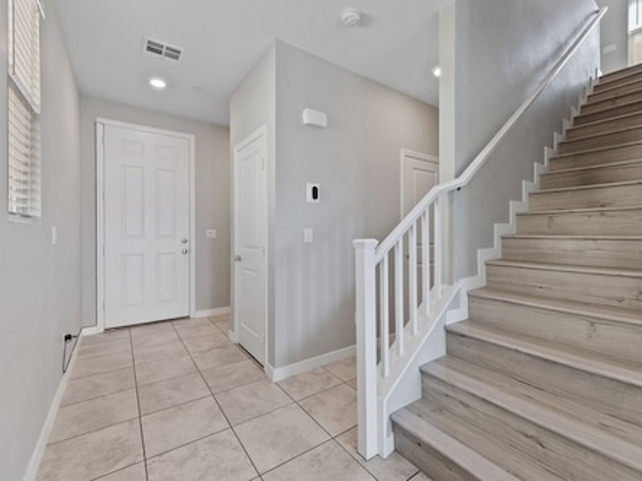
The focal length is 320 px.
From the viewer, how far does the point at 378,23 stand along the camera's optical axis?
2.26 metres

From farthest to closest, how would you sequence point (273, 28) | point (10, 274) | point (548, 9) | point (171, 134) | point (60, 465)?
point (171, 134)
point (548, 9)
point (273, 28)
point (60, 465)
point (10, 274)

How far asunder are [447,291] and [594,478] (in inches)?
40.8

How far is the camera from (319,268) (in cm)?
278

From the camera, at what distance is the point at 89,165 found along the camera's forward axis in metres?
3.53

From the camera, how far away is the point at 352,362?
111 inches

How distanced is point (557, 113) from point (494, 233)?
1686 millimetres

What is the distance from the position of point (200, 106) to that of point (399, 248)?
3064 mm

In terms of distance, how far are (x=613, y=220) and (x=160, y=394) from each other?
127 inches

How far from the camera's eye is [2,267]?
4.08 feet

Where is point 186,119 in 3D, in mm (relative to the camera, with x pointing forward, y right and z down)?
(4015, -1657, -1514)

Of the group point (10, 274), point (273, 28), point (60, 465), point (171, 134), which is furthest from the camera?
point (171, 134)

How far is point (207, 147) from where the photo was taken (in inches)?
165

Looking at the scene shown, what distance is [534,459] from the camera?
1.32m

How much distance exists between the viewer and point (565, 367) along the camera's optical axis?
1.43 m

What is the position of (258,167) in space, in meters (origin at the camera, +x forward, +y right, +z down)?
(2.79, -0.53, -0.64)

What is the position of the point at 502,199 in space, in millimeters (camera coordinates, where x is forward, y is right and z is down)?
(2400, 1401, -324)

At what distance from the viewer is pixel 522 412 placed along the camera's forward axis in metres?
1.36

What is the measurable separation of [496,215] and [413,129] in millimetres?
1514

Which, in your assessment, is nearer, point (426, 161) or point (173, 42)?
point (173, 42)

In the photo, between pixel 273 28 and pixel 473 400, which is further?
pixel 273 28

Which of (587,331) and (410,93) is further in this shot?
(410,93)

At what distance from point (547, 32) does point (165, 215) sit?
444cm
